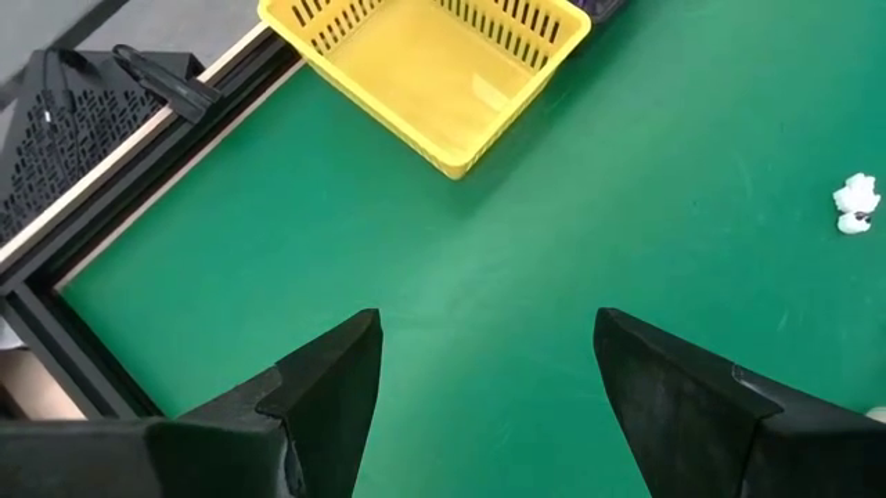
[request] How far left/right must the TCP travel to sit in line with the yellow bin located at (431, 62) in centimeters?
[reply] 2 centimeters to the left.
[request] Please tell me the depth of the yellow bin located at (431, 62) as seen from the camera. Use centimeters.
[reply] ~28 centimeters.
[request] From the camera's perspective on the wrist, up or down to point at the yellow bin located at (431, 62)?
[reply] Up.
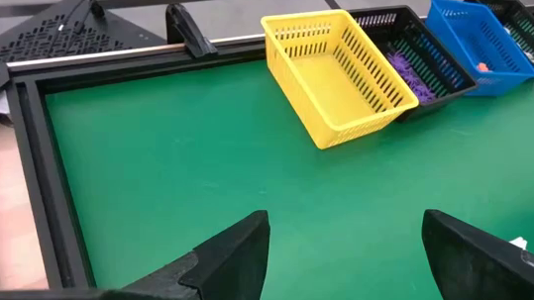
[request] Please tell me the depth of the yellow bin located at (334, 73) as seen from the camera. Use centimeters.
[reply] ~38 centimeters.
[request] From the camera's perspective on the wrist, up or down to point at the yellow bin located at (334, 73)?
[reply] Up.
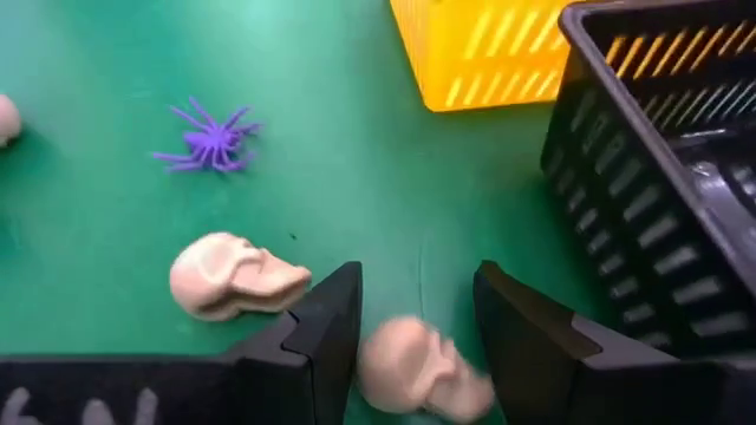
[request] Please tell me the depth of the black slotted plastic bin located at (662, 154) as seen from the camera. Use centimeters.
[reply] ~8 centimeters.
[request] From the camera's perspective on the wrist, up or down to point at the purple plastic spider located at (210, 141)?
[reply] Up.
